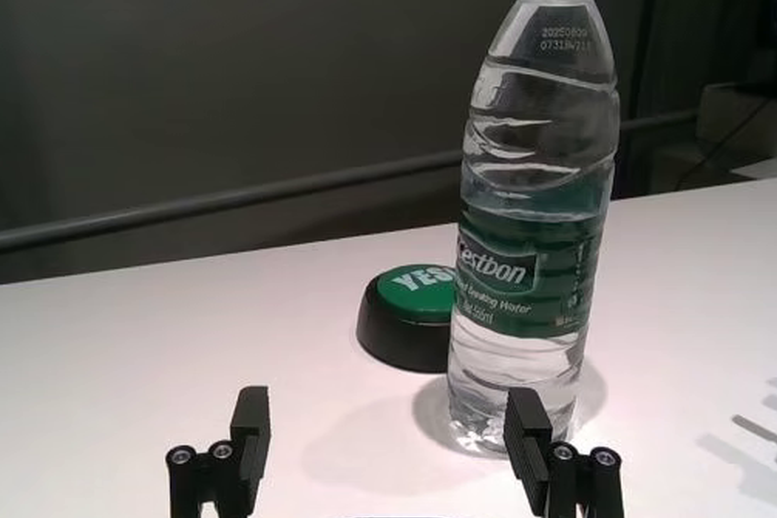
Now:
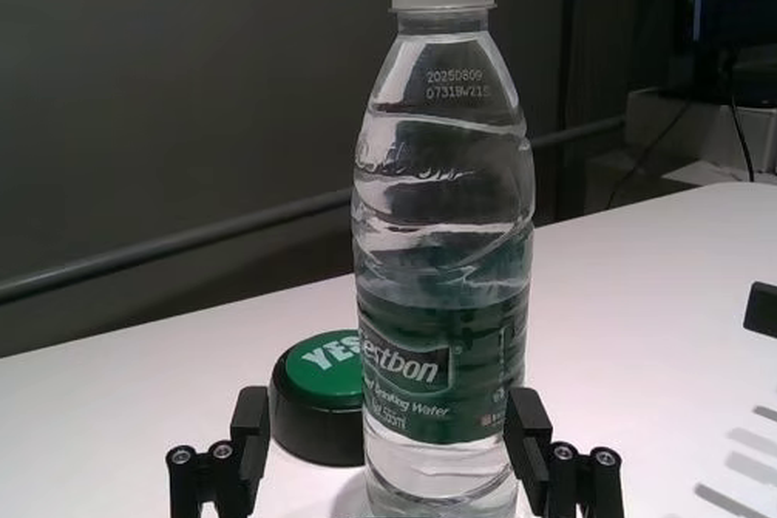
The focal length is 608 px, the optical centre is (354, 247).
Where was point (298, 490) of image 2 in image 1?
[383, 386]
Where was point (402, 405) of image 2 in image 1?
[491, 303]
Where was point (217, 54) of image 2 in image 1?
[309, 22]
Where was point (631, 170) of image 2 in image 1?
[699, 163]
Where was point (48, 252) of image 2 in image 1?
[144, 194]
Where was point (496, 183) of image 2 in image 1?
[587, 129]
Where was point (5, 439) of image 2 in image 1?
[136, 329]
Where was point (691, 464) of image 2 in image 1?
[730, 398]
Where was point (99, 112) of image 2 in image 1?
[200, 68]
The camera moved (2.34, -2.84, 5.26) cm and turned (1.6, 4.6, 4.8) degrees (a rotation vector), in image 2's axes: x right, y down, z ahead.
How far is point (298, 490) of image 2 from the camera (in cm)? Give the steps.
Match in image 1: (383, 386)
Lens distortion: small
With the camera's turn undone = (383, 386) rotated by (-1.6, -4.6, -4.8) degrees = (347, 403)
Shift in y = 403 − 490 = -87 px
Pixels from centre = 403 − 247 = 156 px
Depth = (focal length × move down − pixels from centre × move ahead) ÷ shift = (608 × (-2.84) − 156 × 5.26) ÷ (-87) = (-1726.72 − 820.56) ÷ (-87) = -2547.28 ÷ (-87) = 29.3 cm
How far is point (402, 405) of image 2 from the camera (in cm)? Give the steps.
Match in image 1: (491, 303)
Lens distortion: small
With the camera's turn undone = (491, 303) rotated by (-1.6, -4.6, -4.8) degrees = (446, 310)
Shift in y = 310 − 405 = -95 px
Pixels from centre = 310 − 247 = 63 px
Depth = (focal length × move down − pixels from centre × move ahead) ÷ shift = (608 × (-2.84) − 63 × 5.26) ÷ (-95) = (-1726.72 − 331.38) ÷ (-95) = -2058.1 ÷ (-95) = 21.7 cm
